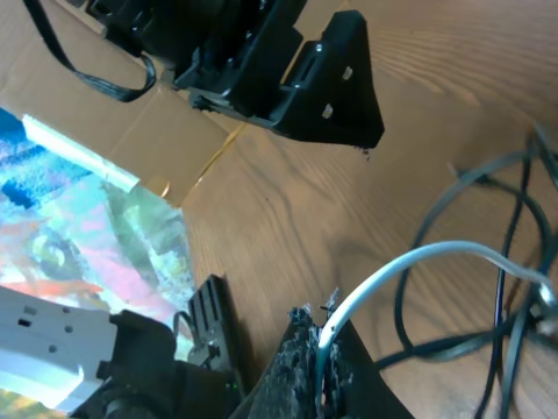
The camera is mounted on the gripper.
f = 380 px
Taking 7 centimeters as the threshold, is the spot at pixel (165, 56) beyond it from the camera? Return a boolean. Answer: True
